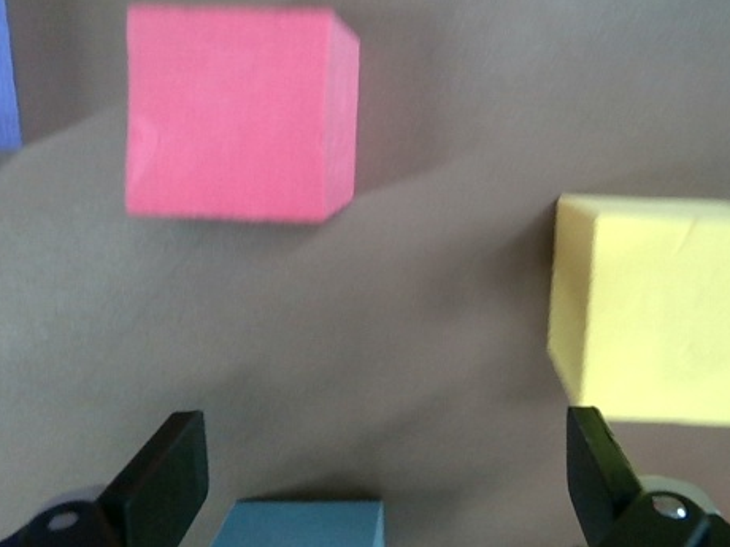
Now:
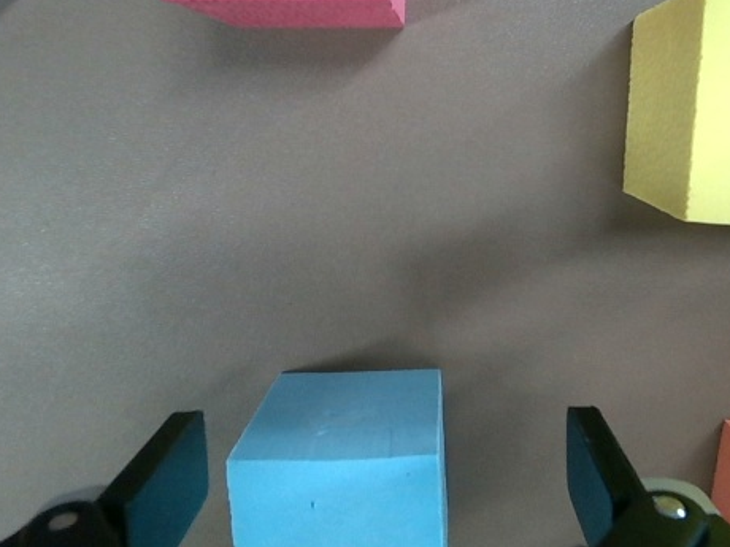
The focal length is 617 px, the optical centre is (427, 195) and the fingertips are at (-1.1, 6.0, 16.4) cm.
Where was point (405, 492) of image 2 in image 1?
out of view
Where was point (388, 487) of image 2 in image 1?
out of view
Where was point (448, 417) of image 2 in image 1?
[389, 545]
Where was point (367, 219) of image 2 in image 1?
[318, 367]
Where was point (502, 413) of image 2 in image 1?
[437, 541]
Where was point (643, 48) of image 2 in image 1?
[561, 232]
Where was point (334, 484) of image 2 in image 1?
out of view
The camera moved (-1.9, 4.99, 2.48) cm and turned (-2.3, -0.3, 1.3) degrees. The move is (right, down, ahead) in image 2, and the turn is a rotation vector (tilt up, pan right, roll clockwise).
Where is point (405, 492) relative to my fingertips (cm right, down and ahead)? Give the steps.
Same point in image 1: out of view, so can't triangulate
Estimated depth ≈ 17.2 cm
Right of the camera = (x - centre x) * depth / focal length = (405 - 427) * 17.2 / 617 = -0.6 cm
Down from the camera = (y - centre y) * depth / focal length = (492 - 195) * 17.2 / 617 = 8.3 cm
Offset = (right, down, depth) - fingertips = (-0.6, 8.3, 17.2) - (-1.1, 6.0, 16.4) = (0.5, 2.3, 0.8) cm
If I closed now, would that point be between the fingertips? no
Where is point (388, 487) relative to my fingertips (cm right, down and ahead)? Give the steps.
Same point in image 1: out of view, so can't triangulate
Estimated depth ≈ 17.2 cm
Right of the camera = (x - centre x) * depth / focal length = (388 - 427) * 17.2 / 617 = -1.1 cm
Down from the camera = (y - centre y) * depth / focal length = (487 - 195) * 17.2 / 617 = 8.1 cm
Offset = (right, down, depth) - fingertips = (-1.1, 8.1, 17.2) - (-1.1, 6.0, 16.4) = (0.0, 2.1, 0.8) cm
If I closed now, would that point be between the fingertips? no
